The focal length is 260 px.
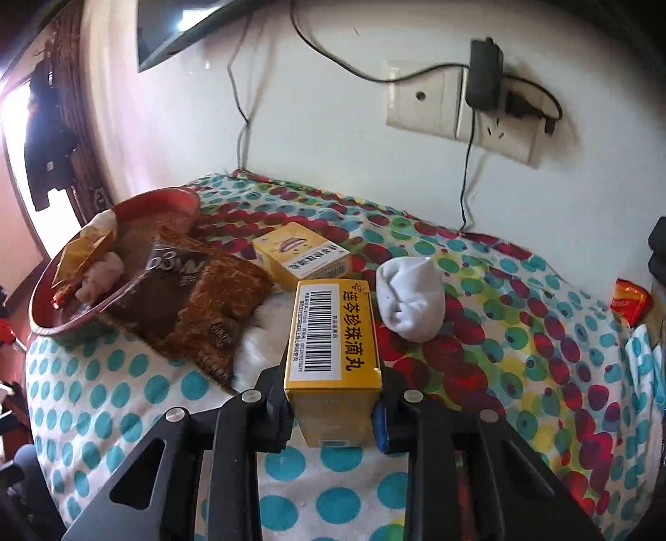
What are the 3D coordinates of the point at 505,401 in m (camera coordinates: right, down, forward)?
(0.125, 0.086, 0.139)

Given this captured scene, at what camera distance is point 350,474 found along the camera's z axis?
0.118 meters

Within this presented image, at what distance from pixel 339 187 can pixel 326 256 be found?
19.8 centimetres

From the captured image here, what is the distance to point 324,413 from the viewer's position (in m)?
0.085

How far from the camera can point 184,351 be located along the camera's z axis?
0.144 m

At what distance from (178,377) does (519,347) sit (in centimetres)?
27.8

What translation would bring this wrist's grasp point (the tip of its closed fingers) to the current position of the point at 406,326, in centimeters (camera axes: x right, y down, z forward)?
(4.8, -0.8, 3.2)

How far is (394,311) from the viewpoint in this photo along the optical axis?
6.69 inches

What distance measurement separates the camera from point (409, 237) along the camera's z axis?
285 mm

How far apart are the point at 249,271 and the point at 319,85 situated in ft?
0.892

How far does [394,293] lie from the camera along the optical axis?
17.6cm

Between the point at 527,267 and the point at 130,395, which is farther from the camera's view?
the point at 527,267

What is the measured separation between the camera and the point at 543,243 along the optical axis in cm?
23.0

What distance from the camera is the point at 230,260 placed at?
0.182m

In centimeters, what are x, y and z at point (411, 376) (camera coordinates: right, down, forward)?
(5.5, 6.6, 16.4)

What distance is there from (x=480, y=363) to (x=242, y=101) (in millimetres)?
500

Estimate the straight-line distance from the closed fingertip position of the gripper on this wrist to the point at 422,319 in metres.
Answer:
0.068

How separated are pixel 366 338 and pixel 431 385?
0.334 feet

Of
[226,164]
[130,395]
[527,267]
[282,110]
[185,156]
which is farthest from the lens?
[185,156]

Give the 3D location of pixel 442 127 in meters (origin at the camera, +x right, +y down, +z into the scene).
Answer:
(0.121, -0.170, 0.224)

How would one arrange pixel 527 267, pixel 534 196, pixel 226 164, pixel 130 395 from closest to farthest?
1. pixel 130 395
2. pixel 534 196
3. pixel 527 267
4. pixel 226 164

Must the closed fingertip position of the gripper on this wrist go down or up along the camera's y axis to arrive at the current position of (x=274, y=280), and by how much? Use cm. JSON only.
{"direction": "up", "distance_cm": 3.8}

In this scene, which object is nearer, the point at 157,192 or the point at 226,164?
the point at 157,192

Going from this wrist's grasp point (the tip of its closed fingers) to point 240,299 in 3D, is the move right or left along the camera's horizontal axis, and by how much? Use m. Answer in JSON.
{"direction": "left", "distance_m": 0.064}

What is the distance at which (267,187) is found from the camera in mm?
405

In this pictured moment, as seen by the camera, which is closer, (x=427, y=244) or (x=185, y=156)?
(x=427, y=244)

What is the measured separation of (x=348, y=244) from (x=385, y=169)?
0.396 feet
